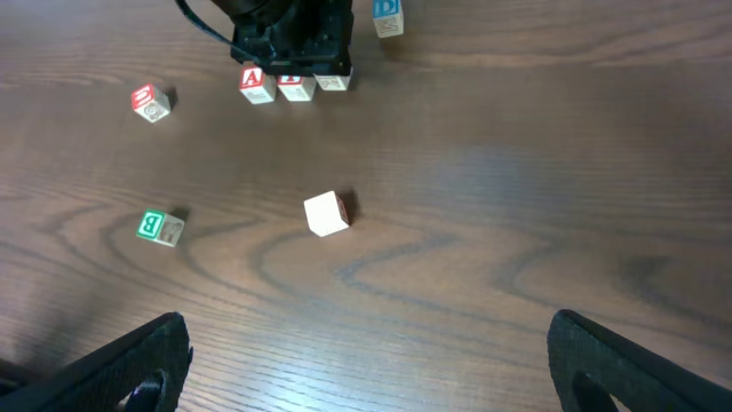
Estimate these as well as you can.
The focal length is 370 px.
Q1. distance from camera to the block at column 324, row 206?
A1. roughly 13.5 inches

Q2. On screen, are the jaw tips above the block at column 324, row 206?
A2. no

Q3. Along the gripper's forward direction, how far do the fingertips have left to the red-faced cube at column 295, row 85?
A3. roughly 13.6 inches

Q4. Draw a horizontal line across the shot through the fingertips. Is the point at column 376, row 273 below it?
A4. no

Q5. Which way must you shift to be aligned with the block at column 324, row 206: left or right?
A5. left

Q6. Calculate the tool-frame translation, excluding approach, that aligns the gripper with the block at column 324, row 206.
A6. 1.4 inches to the left, 2.9 inches down

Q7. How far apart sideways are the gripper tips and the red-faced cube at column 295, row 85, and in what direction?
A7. 2.9 inches to the left

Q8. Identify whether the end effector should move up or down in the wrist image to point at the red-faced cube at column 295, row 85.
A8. up

